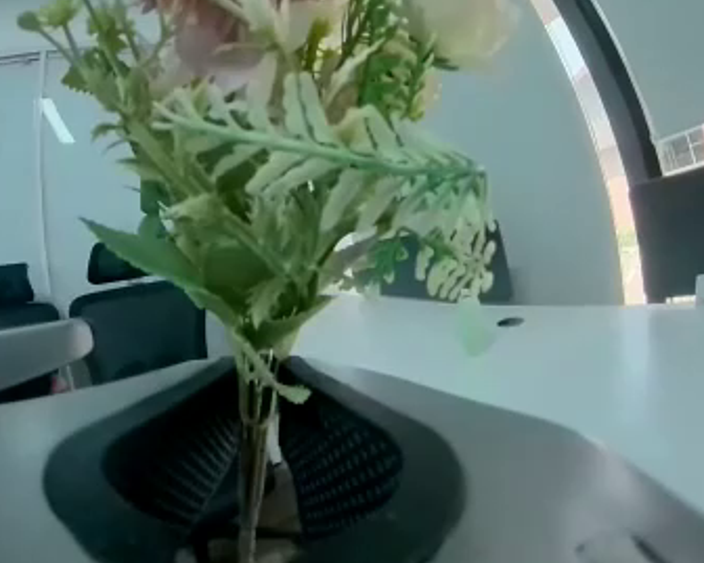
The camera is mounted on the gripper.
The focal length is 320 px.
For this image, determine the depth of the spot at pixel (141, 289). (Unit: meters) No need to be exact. 1.01 m.
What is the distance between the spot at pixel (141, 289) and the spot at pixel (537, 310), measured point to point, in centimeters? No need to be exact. 126 cm.
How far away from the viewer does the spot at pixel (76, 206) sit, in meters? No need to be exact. 1.05 m.
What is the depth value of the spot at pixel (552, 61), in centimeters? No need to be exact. 71 cm.
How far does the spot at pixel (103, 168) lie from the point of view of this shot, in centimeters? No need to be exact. 111 cm.
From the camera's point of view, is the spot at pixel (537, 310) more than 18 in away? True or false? True.
